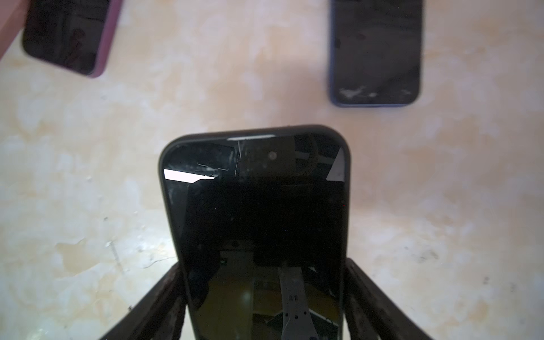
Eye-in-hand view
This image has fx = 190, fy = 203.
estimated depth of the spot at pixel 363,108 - 16cm
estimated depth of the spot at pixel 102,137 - 17cm
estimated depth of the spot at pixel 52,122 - 17cm
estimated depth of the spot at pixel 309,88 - 16cm
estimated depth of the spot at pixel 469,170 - 16cm
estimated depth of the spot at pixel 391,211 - 16cm
